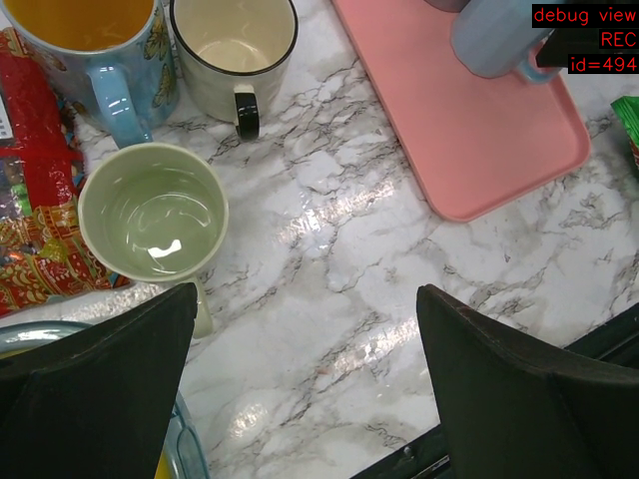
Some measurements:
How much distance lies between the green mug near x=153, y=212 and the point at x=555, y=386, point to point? Straight line: 316 mm.
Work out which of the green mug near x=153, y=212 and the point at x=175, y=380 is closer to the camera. Pretty sure it's the point at x=175, y=380.
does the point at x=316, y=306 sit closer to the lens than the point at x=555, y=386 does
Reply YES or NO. NO
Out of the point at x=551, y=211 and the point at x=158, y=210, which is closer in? The nearer one is the point at x=158, y=210.
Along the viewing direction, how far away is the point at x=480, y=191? 400 mm or so.
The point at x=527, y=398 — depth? It's roughly 71 mm from the lens.
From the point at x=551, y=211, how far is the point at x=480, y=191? It comes to 91 mm.
